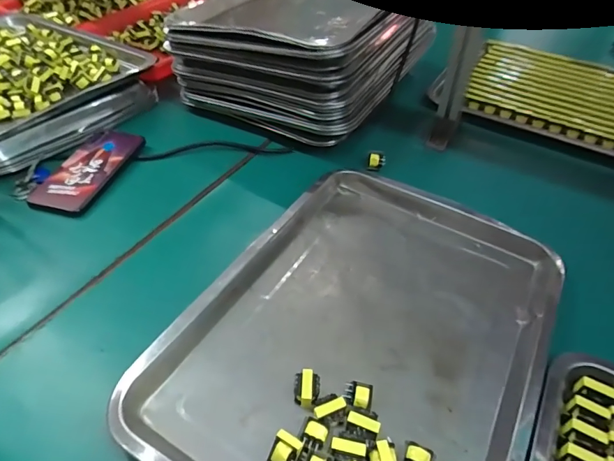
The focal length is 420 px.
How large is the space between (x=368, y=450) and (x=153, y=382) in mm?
174

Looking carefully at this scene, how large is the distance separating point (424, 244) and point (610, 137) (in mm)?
370

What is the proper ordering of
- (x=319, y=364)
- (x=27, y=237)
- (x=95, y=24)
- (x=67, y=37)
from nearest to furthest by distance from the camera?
(x=319, y=364) < (x=27, y=237) < (x=67, y=37) < (x=95, y=24)

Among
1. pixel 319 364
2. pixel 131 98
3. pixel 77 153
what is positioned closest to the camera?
pixel 319 364

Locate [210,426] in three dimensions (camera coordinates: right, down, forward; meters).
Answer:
(-0.075, 0.153, 0.329)

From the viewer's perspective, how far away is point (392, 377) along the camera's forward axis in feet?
1.18

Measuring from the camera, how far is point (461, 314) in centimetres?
41.0

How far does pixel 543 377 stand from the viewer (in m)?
0.34

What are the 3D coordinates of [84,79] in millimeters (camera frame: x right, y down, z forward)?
(-327, -222, 620)

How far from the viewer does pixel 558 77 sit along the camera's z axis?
2.427 feet

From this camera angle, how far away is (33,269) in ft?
1.50

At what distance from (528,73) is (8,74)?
2.709 feet

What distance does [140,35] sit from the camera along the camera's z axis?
847 millimetres

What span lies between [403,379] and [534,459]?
0.11 m

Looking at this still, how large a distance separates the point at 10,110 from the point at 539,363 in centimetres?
68.7

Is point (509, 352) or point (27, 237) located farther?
point (27, 237)

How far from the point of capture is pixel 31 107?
0.58 meters

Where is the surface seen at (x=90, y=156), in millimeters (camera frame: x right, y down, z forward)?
(-285, -97, 556)

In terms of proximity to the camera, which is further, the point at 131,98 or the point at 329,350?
the point at 131,98

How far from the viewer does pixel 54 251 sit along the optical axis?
1.567 ft

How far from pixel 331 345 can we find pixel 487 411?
0.456 feet

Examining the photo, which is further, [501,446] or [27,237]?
[27,237]

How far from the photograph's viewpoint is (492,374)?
1.178ft
